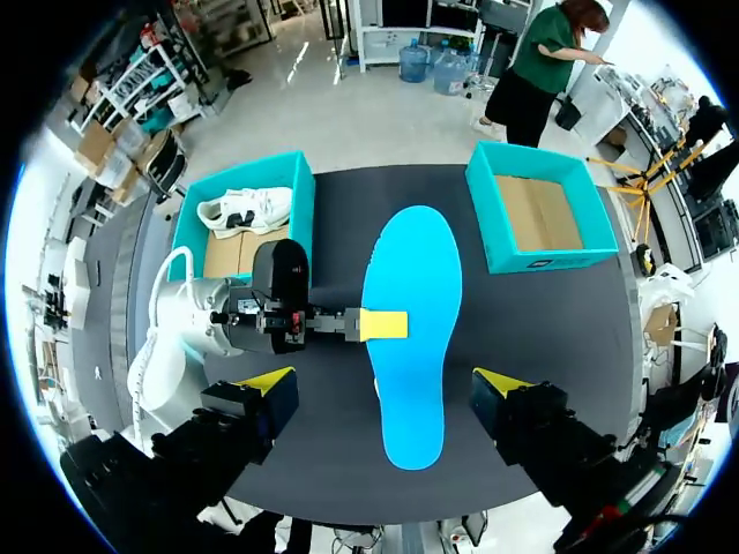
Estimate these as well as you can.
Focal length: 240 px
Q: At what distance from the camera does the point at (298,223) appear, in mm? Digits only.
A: 467
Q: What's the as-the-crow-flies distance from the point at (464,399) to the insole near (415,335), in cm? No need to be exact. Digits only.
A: 39
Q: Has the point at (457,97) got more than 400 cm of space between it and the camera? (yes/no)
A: no
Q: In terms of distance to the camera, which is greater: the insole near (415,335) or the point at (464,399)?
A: point at (464,399)
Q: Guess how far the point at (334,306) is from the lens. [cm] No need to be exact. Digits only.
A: 54
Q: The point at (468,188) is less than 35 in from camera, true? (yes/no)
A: yes
